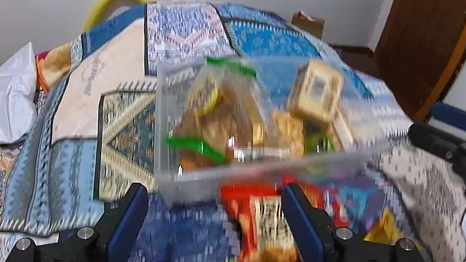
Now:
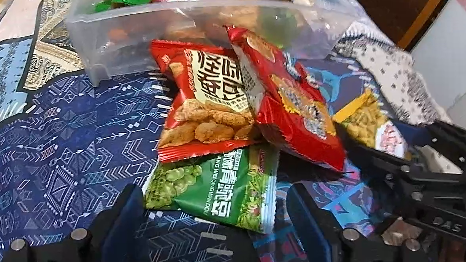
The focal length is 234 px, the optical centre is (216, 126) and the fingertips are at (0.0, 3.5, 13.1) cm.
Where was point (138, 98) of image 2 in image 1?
[210, 227]
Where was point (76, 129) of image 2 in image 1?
[160, 249]
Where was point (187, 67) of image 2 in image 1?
[252, 219]
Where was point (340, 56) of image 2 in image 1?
[369, 167]
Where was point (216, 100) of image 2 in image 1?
[271, 242]
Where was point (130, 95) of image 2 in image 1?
[203, 224]
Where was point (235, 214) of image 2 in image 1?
out of view
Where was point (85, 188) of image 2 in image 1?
out of view
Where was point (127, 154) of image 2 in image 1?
out of view
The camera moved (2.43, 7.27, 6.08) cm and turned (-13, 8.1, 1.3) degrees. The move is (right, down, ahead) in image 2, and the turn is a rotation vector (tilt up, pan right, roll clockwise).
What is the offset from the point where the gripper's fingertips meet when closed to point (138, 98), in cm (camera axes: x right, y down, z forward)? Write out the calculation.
Match in image 1: (210, 227)
Lens distortion: too large to triangulate
Depth by eye: about 17.8 cm
Right of the camera: about -6.1 cm
Down from the camera: about -2.2 cm
From the fingertips = (right, down, depth) - fingertips = (-6.1, -2.2, 17.8) - (0.0, 3.5, 13.1) = (-6.1, -5.7, 4.7) cm
Between the fingers? no
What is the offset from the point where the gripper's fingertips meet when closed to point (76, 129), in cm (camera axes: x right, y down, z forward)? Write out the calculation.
Match in image 1: (160, 249)
Lens distortion: too large to triangulate
Depth by eye: about 15.7 cm
Right of the camera: about -10.7 cm
Down from the camera: about 0.3 cm
From the fingertips = (right, down, depth) - fingertips = (-10.7, 0.3, 15.7) - (0.0, 3.5, 13.1) = (-10.7, -3.2, 2.6) cm
Between the fingers? no
